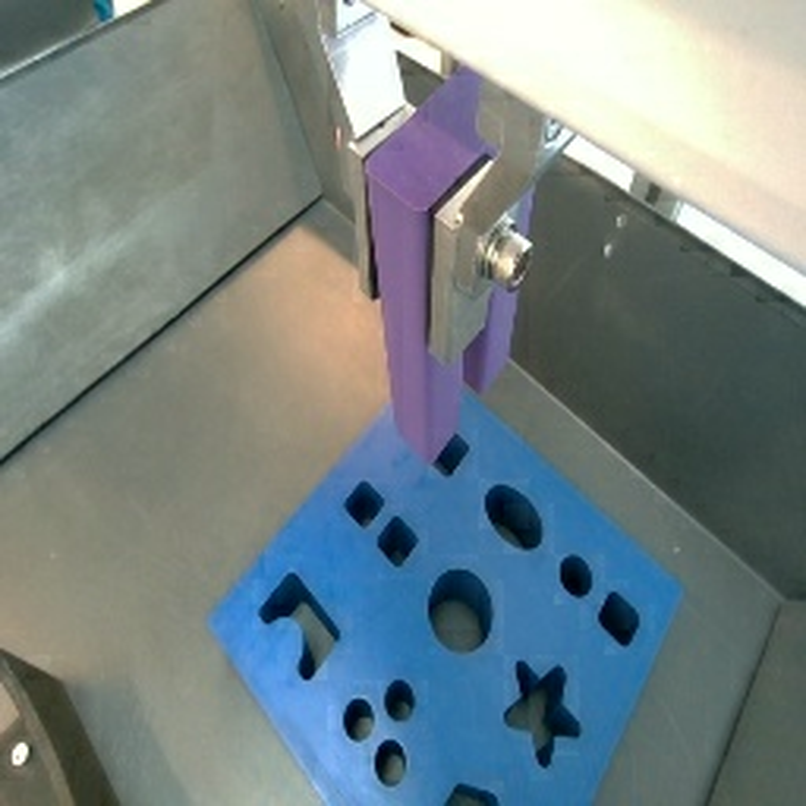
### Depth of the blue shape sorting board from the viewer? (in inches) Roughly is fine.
Estimated at 15 in.

